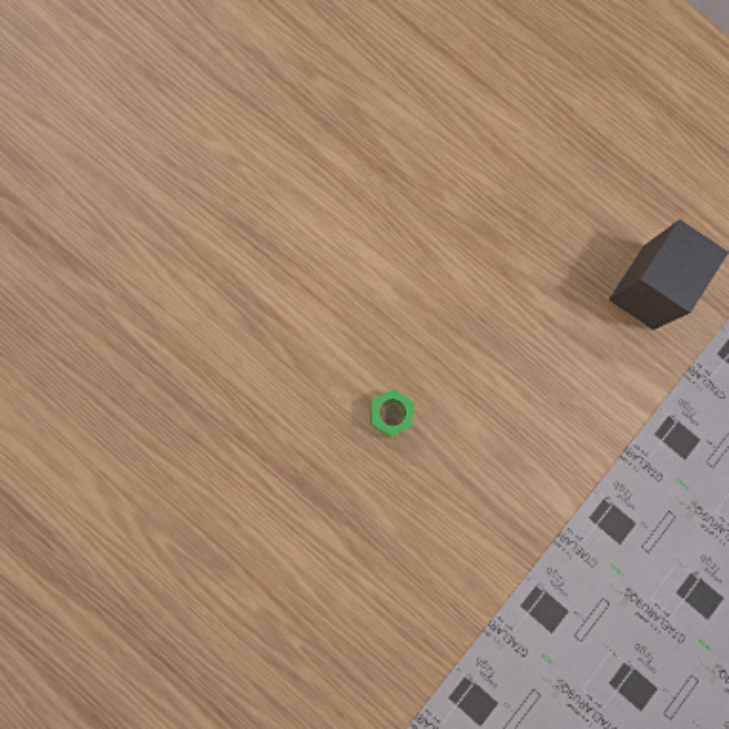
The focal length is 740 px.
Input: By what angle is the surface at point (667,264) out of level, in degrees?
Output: 1
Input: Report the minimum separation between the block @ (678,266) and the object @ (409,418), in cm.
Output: 18.7
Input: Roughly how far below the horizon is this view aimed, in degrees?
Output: 80
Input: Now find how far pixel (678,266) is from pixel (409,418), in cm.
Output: 23.2
